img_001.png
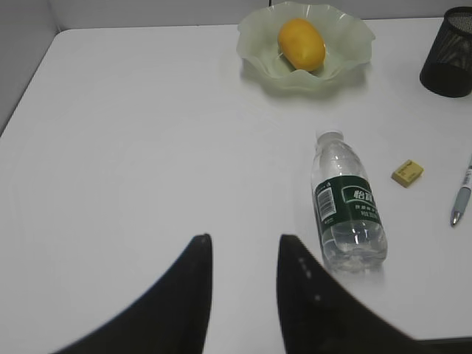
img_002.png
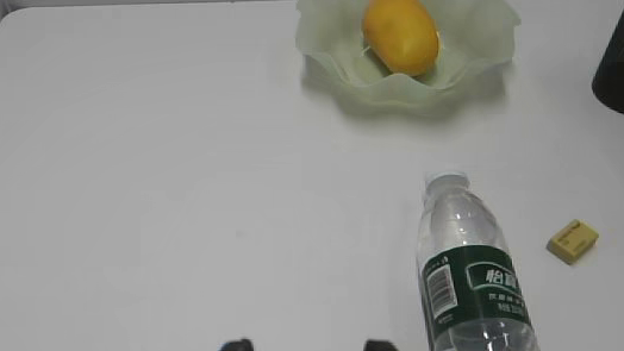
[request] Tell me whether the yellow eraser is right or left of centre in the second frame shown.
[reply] Right.
